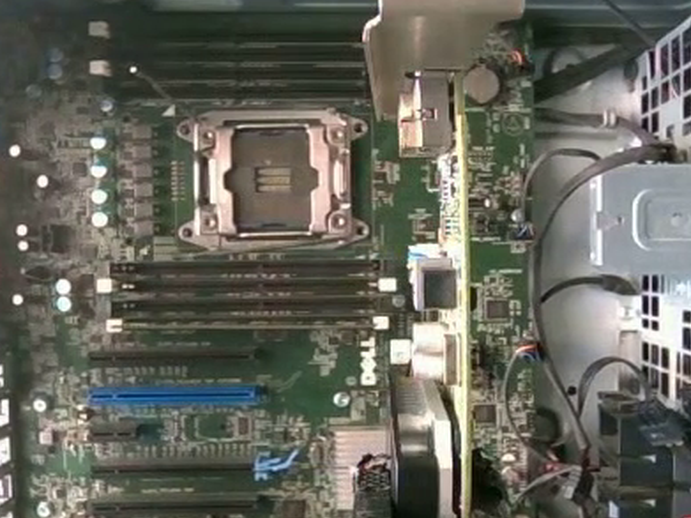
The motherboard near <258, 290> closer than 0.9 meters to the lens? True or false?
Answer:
true
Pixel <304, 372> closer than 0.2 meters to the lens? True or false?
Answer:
false
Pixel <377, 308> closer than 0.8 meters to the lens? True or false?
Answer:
true
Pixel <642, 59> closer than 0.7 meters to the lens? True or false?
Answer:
true
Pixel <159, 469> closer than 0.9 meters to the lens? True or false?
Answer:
true
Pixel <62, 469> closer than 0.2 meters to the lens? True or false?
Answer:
false
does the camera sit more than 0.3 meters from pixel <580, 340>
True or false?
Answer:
true
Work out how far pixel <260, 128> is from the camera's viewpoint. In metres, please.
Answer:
0.382 meters
